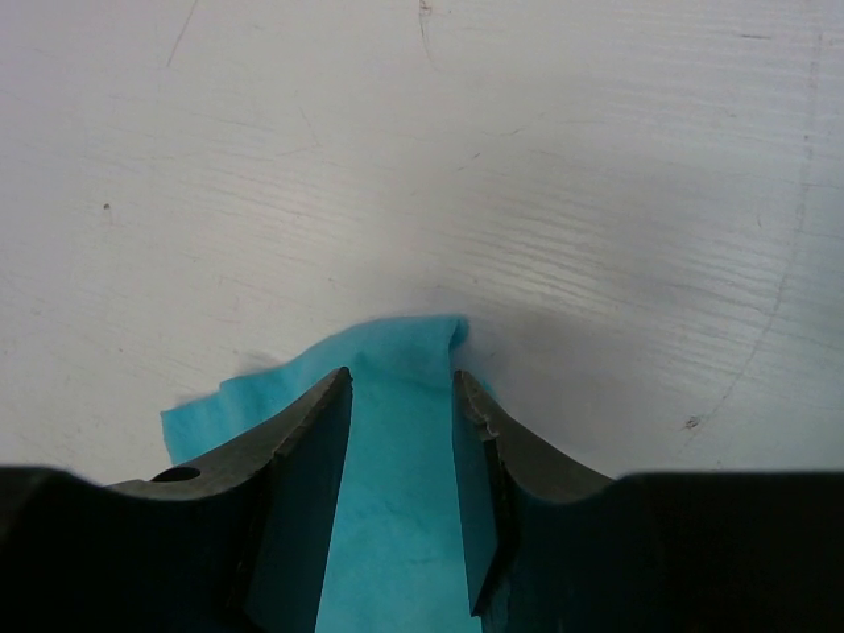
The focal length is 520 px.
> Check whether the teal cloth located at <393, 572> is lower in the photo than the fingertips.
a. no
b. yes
b
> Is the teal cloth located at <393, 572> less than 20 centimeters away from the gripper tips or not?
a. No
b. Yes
b
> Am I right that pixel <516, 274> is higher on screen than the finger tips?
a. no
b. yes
b
